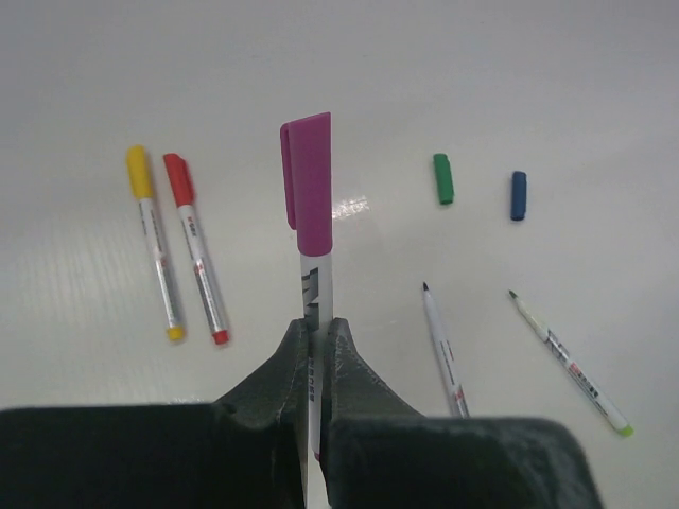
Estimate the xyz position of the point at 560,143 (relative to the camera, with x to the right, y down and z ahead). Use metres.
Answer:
(0.199, -0.105, 0.376)

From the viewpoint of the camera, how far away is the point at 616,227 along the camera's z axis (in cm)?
36.2

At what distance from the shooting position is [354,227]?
12.43 inches

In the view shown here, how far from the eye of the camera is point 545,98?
38.8cm

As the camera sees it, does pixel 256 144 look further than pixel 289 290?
Yes

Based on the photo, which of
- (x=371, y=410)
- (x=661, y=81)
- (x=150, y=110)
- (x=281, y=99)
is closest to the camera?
(x=371, y=410)

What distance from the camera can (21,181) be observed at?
28.0 cm

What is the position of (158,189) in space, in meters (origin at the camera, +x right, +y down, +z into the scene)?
(-0.134, -0.050, 0.296)

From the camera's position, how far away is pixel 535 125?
0.377 meters

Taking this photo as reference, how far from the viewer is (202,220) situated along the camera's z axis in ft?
0.971

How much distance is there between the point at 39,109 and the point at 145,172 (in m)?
0.093

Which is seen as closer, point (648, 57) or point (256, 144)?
point (256, 144)

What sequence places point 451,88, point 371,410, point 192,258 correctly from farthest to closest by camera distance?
point 451,88
point 192,258
point 371,410

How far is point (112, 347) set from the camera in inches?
10.31

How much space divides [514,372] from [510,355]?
0.041 feet

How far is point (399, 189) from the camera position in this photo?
1.090 ft

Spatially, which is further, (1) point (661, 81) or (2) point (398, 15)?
(1) point (661, 81)

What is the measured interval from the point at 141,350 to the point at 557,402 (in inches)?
11.72

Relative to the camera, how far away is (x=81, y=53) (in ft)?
1.031

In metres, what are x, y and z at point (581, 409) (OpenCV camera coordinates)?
(0.179, 0.115, 0.309)

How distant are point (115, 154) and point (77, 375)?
0.508 ft

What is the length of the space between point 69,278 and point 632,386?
1.383ft

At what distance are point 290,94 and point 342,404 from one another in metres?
0.309
